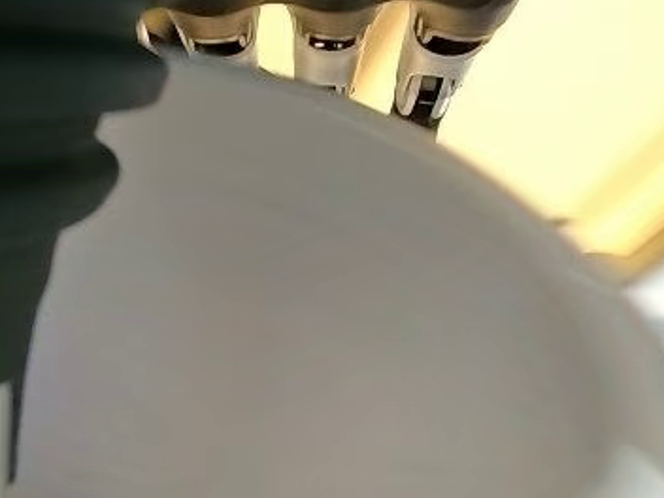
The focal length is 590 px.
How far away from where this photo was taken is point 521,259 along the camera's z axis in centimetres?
12.6

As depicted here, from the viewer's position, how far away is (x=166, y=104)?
116mm

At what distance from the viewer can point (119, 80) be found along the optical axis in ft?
0.194

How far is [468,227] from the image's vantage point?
0.407 ft

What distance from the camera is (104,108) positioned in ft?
0.197

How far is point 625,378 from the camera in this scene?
13.0 cm

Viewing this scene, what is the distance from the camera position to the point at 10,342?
63 mm

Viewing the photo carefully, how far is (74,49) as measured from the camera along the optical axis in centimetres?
5.4
